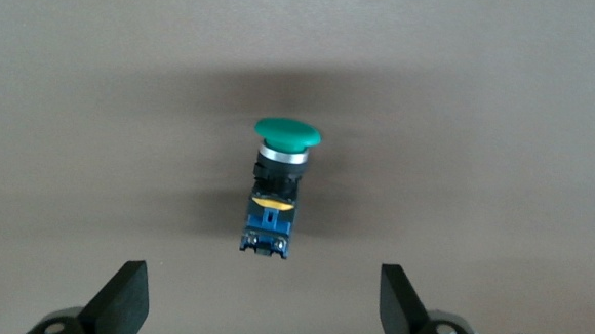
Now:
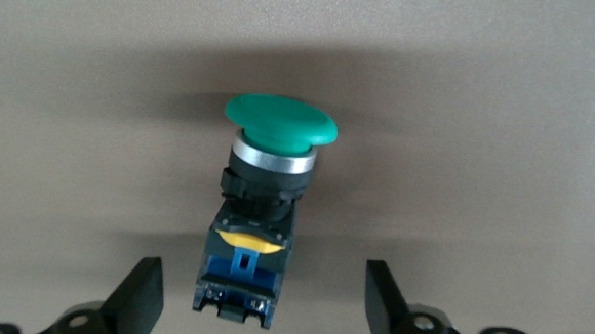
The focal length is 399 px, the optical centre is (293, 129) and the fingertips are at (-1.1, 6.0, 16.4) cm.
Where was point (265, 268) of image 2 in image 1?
[282, 220]
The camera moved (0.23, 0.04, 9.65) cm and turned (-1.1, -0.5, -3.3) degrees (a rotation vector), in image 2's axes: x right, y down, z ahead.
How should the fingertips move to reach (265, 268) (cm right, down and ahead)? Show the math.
Same point in image 1: (282, 220)
Lens distortion: small
Corrected for the turn = (282, 220) rotated by (1.1, 0.5, 3.3) degrees = (281, 211)
Disparity in y = 211 - 268 = -57 px
Pixels from centre = 211 - 129 = 82 px
Depth = (focal length * move down - pixels from centre * move ahead) / disparity = (399 * 0.04 - 82 * 9.65) / (-57) = (15.96 - 791.3) / (-57) = -775.34 / (-57) = 13.6 cm
Right of the camera = (x - centre x) * depth / focal length = (265 - 293) * 13.6 / 399 = -1.0 cm
Down from the camera = (y - centre y) * depth / focal length = (268 - 129) * 13.6 / 399 = 4.7 cm
From the fingertips = (right, down, depth) - fingertips = (-1.0, 4.7, 13.6) - (-1.1, 6.0, 16.4) = (0.1, -1.3, -2.8) cm
Would closing now pinch that exact spot? maybe
